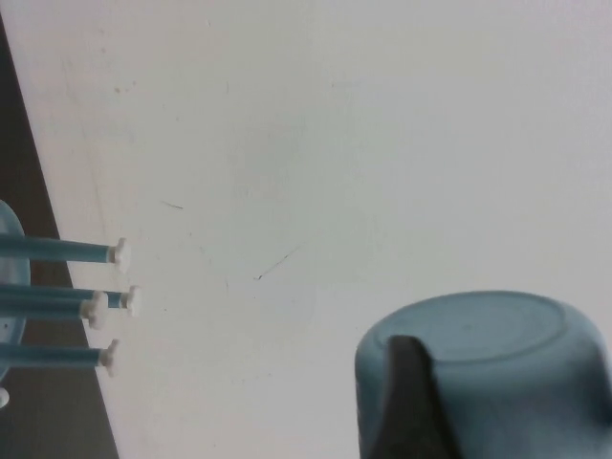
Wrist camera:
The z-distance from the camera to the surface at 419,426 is 82 mm.
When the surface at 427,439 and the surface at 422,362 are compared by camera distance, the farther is the surface at 422,362.
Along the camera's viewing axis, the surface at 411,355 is 103 mm out.
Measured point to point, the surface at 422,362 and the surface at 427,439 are 23 mm apart.
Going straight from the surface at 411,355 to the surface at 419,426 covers 22 mm.
